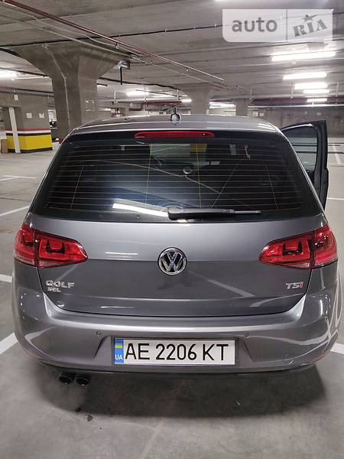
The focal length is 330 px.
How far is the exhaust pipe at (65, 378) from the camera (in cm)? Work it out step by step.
Edge pixels: (58, 378), (74, 378)
Physical span ≈ 7.9 cm
Apparent span = 74 - 58 = 16 px
Distance = focal length · physical span / apparent span = 330 · 7.9 / 16 = 162.9 cm
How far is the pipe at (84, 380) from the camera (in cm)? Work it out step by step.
Edge pixels: (75, 380), (90, 380)
Physical span ≈ 7.1 cm
Apparent span = 90 - 75 = 15 px
Distance = focal length · physical span / apparent span = 330 · 7.1 / 15 = 156.2 cm
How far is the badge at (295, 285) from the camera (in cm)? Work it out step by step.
Edge pixels: (286, 286), (303, 284)
Physical span ≈ 8.0 cm
Apparent span = √((303 - 286)² + (286 - 284)²) = 17 px
Distance = focal length · physical span / apparent span = 330 · 8.0 / 17 = 155.3 cm
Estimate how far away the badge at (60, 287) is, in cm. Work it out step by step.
Edge pixels: (45, 285), (73, 287)
Physical span ≈ 12.7 cm
Apparent span = √((73 - 45)² + (287 - 285)²) = 28 px
Distance = focal length · physical span / apparent span = 330 · 12.7 / 28 = 149.7 cm
